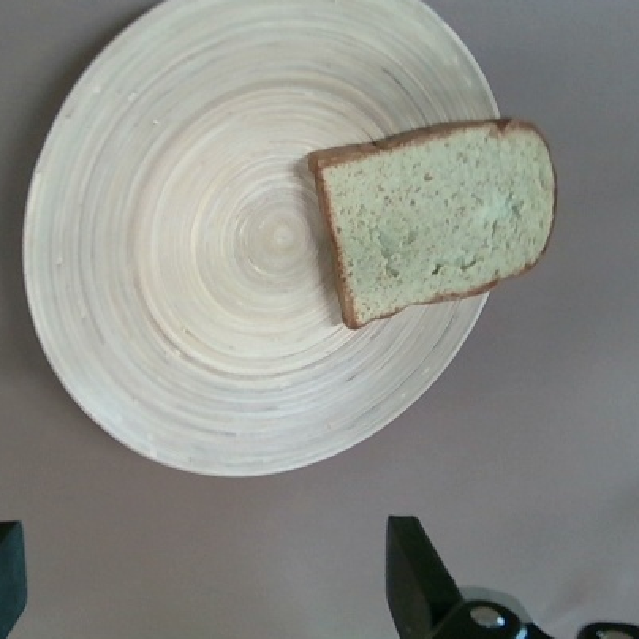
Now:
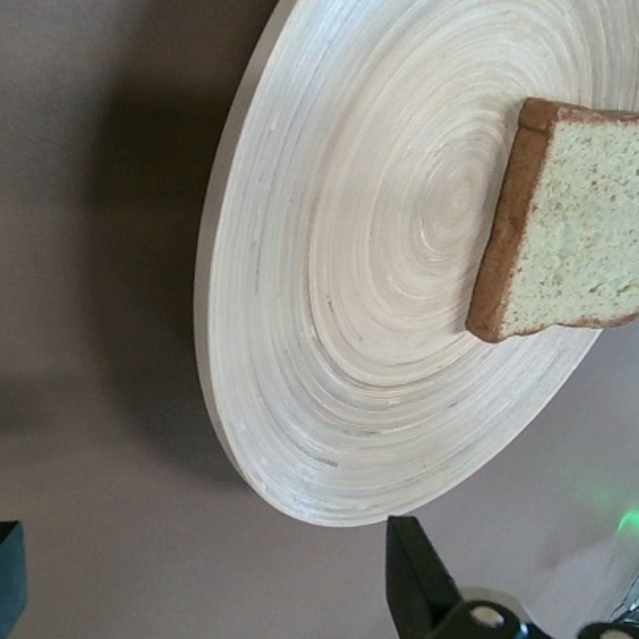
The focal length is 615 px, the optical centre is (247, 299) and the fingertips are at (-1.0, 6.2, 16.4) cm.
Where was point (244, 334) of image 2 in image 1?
[101, 367]
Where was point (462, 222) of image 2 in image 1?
[295, 249]
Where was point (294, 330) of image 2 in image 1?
[157, 354]
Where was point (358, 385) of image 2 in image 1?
[242, 377]
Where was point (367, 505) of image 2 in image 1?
[271, 459]
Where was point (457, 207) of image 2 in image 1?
[283, 242]
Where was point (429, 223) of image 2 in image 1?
[259, 260]
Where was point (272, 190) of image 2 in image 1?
[85, 288]
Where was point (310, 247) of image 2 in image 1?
[148, 304]
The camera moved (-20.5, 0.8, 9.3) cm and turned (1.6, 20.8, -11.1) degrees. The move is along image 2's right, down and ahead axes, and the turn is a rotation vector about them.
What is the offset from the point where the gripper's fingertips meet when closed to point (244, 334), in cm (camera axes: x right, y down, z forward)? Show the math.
Same point in image 1: (101, 367)
Lens distortion: small
Without the rotation = (101, 367) rotated by (-1.6, -20.8, 11.1) degrees = (-185, 339)
Disparity in x = -185 - 244 = -429 px
Pixels from centre = -185 - 247 = -432 px
Depth = (focal length * move right - pixels from centre * move ahead) / disparity = (615 * (-20.5) - (-432) * 9.3) / (-429) = (-12607.5 - (-4017.6)) / (-429) = -8589.9 / (-429) = 20.0 cm
Right of the camera = (x - centre x) * depth / focal length = (244 - 247) * 20.0 / 615 = -0.1 cm
Down from the camera = (y - centre y) * depth / focal length = (334 - 299) * 20.0 / 615 = 1.1 cm
Offset = (right, down, depth) - fingertips = (-0.1, 1.1, 20.0) - (-1.0, 6.2, 16.4) = (0.9, -5.1, 3.6) cm
Between the fingers? no
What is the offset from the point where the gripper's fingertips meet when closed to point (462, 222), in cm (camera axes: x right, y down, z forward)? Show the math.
Same point in image 1: (295, 249)
Lens distortion: small
Without the rotation = (295, 249) rotated by (-1.6, -20.8, 11.1) degrees = (76, 253)
Disparity in x = 76 - 462 = -386 px
Pixels from centre = 76 - 247 = -171 px
Depth = (focal length * move right - pixels from centre * move ahead) / disparity = (615 * (-20.5) - (-171) * 9.3) / (-386) = (-12607.5 - (-1590.3)) / (-386) = -11017.2 / (-386) = 28.5 cm
Right of the camera = (x - centre x) * depth / focal length = (462 - 247) * 28.5 / 615 = 10.0 cm
Down from the camera = (y - centre y) * depth / focal length = (222 - 299) * 28.5 / 615 = -3.6 cm
Offset = (right, down, depth) - fingertips = (10.0, -3.6, 28.5) - (-1.0, 6.2, 16.4) = (11.0, -9.8, 12.1) cm
Between the fingers? no
